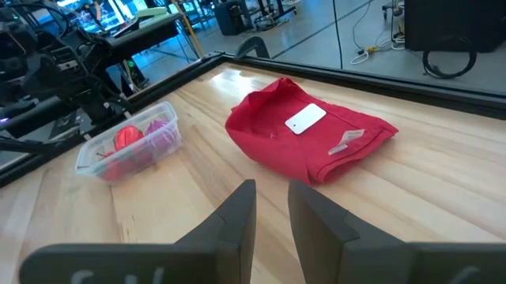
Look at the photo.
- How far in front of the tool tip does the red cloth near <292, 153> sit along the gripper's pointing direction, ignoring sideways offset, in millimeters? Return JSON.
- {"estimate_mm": 172}
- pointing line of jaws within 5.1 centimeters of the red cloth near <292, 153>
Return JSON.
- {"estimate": false}
